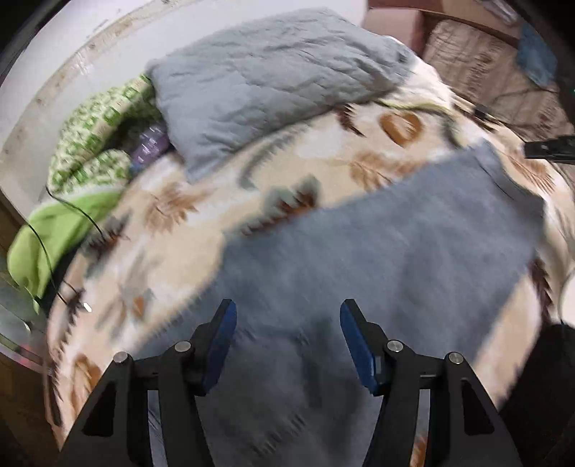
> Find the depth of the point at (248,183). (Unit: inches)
About 13.4 inches
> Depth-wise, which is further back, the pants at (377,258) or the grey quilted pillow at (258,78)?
The grey quilted pillow
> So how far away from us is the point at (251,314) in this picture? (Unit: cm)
About 18.2 centimetres
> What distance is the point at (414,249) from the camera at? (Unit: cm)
About 17.7 centimetres
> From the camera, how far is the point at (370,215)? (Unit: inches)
About 8.1 inches
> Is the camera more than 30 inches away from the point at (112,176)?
No
